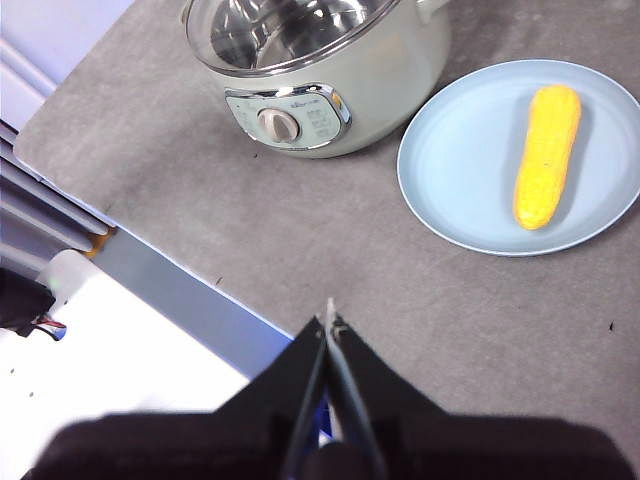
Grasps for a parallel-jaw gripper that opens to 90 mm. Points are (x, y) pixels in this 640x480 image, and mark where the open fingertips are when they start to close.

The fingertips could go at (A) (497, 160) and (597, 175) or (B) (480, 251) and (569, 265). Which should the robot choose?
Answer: A

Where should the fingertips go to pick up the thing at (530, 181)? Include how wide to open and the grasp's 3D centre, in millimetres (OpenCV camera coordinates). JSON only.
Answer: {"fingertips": [[509, 165], [583, 168]], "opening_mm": 56, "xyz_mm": [182, -60, 380]}

